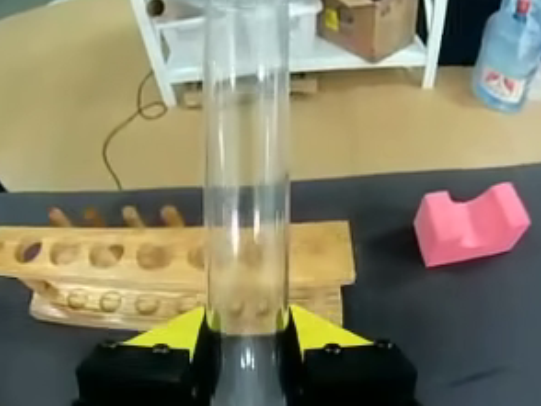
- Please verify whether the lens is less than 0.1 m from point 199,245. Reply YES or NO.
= NO
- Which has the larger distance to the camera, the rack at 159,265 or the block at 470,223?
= block
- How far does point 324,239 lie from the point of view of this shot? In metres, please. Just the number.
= 0.201
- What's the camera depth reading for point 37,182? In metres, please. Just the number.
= 1.453
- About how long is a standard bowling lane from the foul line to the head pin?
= It is 60 feet, or about 18.3 metres.
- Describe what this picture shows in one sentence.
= A gripper with black and yellow fingers holds a clear tube above a dark tabletop with a wooden test tube rack and a pink block with a notch in its top, while a white shelf, a cardboard box and a large bottle are visible behind the table.
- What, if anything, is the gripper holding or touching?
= It is holding a clear, see-through tube between its fingers.
